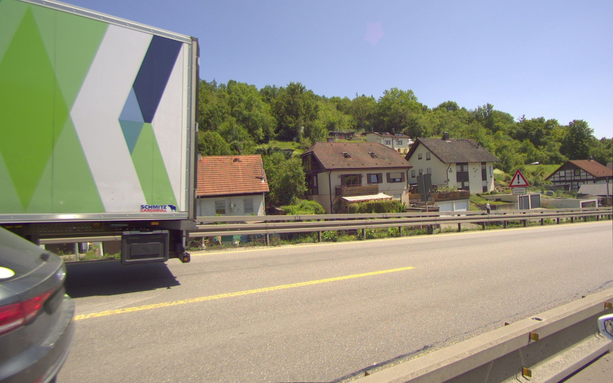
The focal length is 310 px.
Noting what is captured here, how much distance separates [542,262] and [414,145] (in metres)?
55.0

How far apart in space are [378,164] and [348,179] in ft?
17.5

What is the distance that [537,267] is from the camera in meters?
6.69

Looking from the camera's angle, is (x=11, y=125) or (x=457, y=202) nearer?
(x=11, y=125)

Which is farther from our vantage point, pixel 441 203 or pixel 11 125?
pixel 441 203

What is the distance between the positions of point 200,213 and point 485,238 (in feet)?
33.3

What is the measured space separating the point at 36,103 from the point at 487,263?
8644 millimetres

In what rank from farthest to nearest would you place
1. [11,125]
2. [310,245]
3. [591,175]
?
[591,175], [310,245], [11,125]

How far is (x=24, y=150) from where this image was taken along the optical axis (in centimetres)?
404

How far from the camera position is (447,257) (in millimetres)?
7720

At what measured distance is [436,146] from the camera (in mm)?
56160

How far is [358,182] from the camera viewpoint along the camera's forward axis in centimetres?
3705

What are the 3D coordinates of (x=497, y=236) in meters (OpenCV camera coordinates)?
(7.10, 1.54, 11.82)

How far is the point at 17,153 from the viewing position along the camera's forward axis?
401 cm

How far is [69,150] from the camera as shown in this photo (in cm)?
431

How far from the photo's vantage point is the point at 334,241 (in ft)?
34.3

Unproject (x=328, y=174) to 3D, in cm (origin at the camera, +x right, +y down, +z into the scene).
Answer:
(236, -225, 3714)

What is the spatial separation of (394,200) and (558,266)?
1162 inches

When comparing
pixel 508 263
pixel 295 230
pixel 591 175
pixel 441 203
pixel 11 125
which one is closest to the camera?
pixel 11 125

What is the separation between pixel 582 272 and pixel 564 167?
8657cm

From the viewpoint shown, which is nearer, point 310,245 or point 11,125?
point 11,125

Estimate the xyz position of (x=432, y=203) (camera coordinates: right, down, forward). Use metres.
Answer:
(16.99, 1.26, 43.12)

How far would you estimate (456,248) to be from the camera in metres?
9.22
